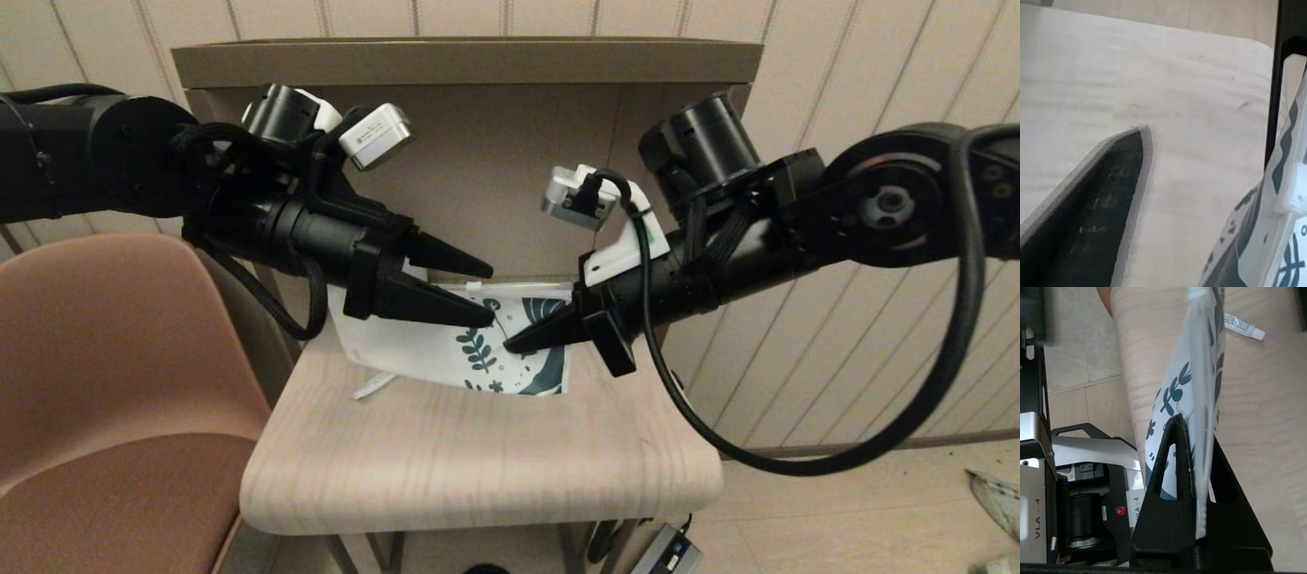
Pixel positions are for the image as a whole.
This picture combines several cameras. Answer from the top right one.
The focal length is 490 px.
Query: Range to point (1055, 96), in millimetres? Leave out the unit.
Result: 357
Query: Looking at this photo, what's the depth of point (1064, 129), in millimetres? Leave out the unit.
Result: 342
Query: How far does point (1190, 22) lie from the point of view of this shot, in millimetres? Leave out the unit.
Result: 1625
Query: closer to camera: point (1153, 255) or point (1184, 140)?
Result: point (1153, 255)
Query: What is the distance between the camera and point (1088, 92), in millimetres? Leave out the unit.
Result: 361
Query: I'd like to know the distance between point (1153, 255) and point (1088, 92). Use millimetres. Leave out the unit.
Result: 128
